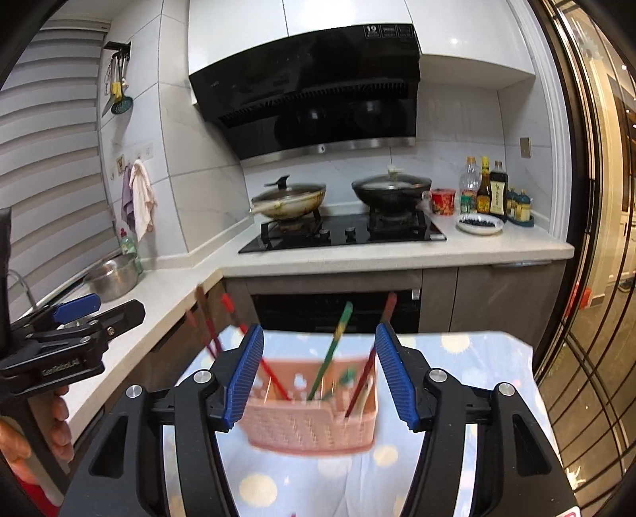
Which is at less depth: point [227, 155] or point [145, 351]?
Point [145, 351]
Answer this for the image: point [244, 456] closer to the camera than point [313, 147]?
Yes
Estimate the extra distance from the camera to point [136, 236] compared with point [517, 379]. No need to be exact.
55 cm
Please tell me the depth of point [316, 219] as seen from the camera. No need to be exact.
110 cm
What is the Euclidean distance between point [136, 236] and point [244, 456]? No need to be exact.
98 cm
